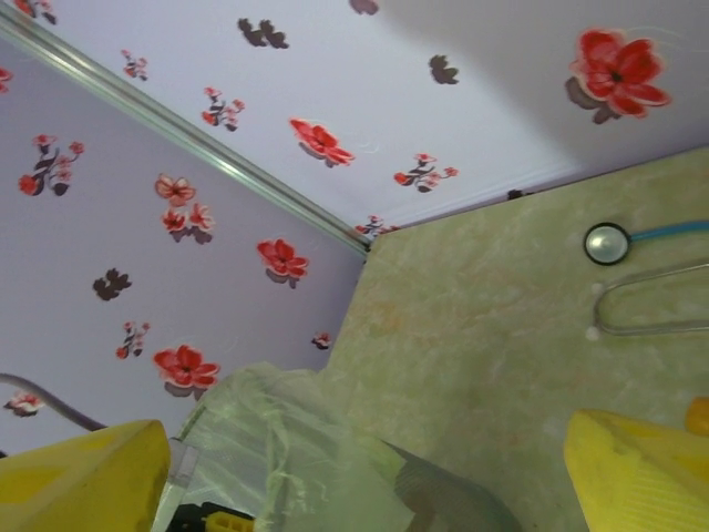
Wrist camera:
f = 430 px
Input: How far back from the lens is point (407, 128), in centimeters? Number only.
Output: 59.9
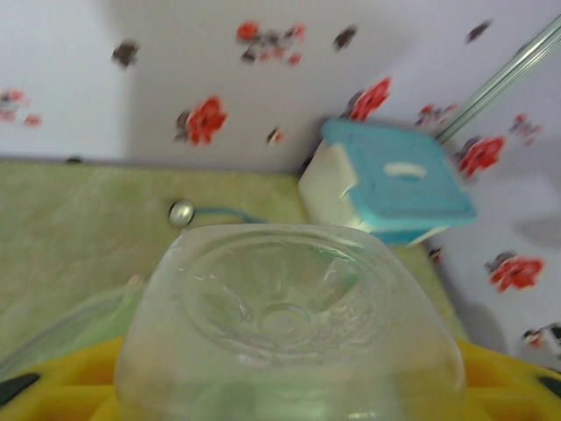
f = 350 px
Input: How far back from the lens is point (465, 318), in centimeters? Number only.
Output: 85.1
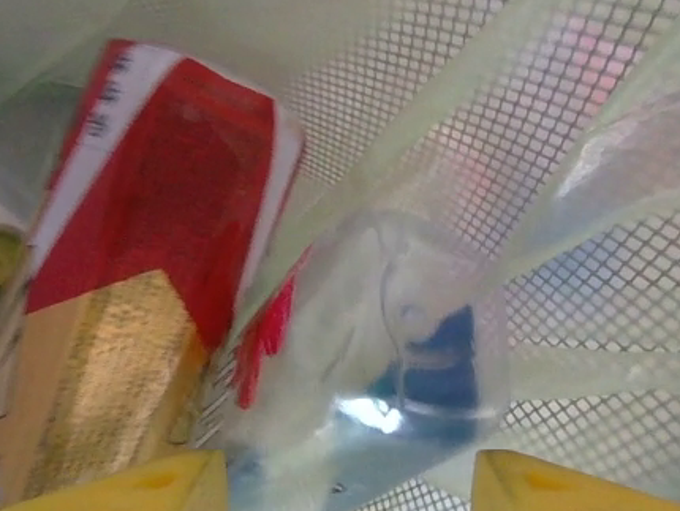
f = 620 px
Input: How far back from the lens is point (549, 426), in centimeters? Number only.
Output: 14.9
